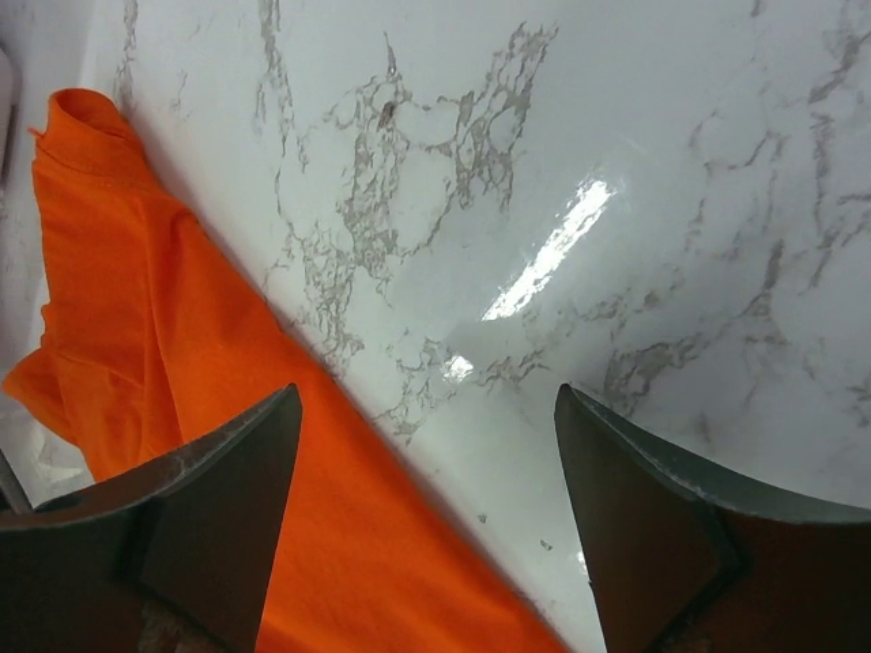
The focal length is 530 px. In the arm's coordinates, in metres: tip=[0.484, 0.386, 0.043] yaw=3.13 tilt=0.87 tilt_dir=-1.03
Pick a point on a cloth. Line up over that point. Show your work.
Cloth: at (161, 346)
Spot straight below the gripper: (470, 381)
Error right in the image ≈ -0.140 m
Error up in the image ≈ 0.001 m
Image right, in the arm's axes = (cos(yaw), sin(yaw)) = (cos(3.13), sin(3.13)) = (-1.000, 0.012)
Image up, in the arm's axes = (-sin(yaw), cos(yaw)) = (-0.012, -1.000)
Move = error right * image right + error up * image up = -0.140 * (-1.000, 0.012) + 0.001 * (-0.012, -1.000) = (0.140, -0.003) m
Goal = tip + move = (0.484, 0.386) + (0.140, -0.003) = (0.624, 0.383) m
Length of the move = sqrt(0.140^2 + (-0.003)^2) = 0.140 m
Lined up before moving (within 0.02 m)? 0.140 >= 0.02, so no
